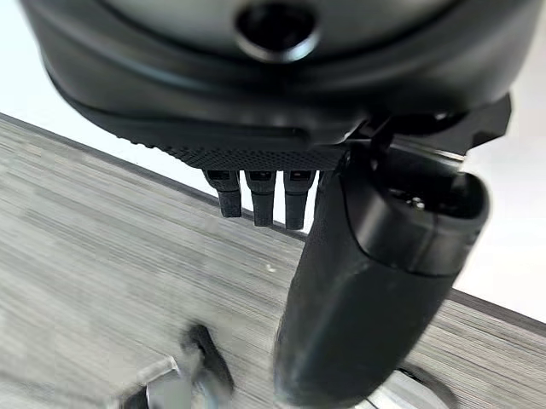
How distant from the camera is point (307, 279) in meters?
0.073

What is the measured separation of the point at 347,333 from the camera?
0.220ft

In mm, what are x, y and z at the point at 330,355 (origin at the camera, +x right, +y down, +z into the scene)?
(13, 40, 73)

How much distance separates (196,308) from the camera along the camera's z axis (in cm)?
59.9

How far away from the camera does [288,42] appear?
0.139 feet

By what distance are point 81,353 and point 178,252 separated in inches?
13.31

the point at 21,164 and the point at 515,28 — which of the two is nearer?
the point at 515,28

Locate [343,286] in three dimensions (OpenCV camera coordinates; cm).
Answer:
(1.4, 1.7, 6.1)

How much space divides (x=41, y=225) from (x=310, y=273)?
0.874m

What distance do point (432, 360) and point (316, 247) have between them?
0.622 metres

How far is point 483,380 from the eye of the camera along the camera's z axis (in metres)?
0.524

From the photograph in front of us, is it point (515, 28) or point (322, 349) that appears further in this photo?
point (322, 349)

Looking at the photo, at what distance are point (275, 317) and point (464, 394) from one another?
1.370ft

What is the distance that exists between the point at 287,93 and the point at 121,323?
29.25 inches

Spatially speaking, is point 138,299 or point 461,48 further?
point 138,299

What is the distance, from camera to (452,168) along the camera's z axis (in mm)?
53

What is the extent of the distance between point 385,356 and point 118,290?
718 millimetres

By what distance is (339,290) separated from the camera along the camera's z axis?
6.2cm

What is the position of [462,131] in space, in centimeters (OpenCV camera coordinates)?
(3.6, -1.7, 5.3)

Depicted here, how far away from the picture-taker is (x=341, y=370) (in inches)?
2.94

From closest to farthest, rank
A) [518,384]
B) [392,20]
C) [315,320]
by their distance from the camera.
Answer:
1. [392,20]
2. [315,320]
3. [518,384]

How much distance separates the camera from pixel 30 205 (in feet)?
2.213

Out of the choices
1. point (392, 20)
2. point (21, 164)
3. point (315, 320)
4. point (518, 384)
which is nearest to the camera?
point (392, 20)
